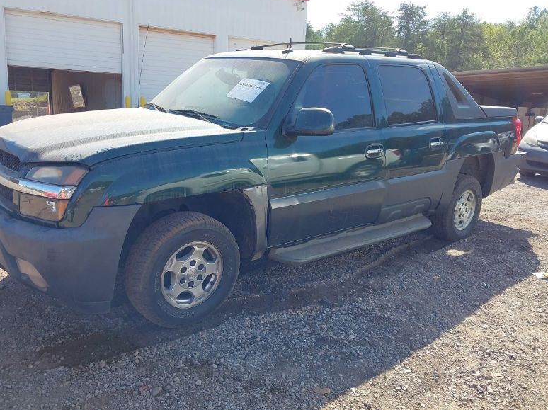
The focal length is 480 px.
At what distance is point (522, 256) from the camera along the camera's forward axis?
514cm

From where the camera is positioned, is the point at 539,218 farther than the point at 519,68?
No

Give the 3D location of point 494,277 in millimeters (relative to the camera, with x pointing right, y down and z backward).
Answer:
(2061, 682, -4531)

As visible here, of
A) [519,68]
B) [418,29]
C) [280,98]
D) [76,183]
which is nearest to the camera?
[76,183]

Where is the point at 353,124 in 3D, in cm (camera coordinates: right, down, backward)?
(67, -68, -403)

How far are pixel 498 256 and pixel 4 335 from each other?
4566 millimetres

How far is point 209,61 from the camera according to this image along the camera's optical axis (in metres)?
4.52

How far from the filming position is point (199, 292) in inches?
129

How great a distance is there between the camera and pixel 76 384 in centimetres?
262

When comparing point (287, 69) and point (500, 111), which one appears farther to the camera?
point (500, 111)

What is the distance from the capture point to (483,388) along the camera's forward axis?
2.85 meters

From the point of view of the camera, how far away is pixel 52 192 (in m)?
2.67

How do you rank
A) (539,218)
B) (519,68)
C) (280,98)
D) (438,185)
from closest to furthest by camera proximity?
(280,98)
(438,185)
(539,218)
(519,68)

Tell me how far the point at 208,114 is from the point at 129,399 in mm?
2118

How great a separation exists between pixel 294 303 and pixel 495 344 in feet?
4.72

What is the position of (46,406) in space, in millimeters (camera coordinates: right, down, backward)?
(-1159, 1027, -2425)

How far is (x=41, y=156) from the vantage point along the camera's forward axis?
2792 millimetres

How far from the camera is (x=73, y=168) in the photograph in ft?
8.84

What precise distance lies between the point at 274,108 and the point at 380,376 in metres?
1.95

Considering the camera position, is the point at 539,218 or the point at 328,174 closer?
the point at 328,174

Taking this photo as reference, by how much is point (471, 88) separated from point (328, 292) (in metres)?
16.9

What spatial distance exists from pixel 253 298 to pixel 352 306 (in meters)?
0.78

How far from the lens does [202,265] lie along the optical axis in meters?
3.24
